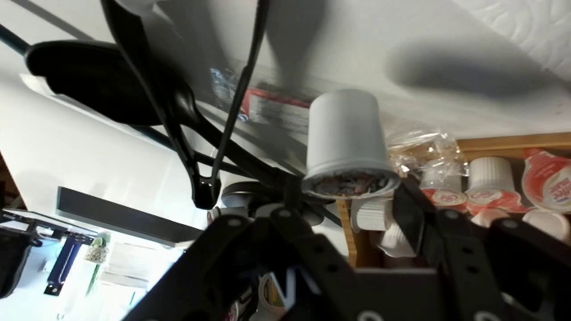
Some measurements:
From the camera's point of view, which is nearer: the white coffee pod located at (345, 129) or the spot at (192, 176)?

white coffee pod located at (345, 129)

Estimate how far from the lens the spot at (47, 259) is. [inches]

107.1

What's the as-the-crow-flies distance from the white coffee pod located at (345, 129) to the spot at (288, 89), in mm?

72

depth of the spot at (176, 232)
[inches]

41.5

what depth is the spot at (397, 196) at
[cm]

16.3

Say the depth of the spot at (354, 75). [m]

0.198

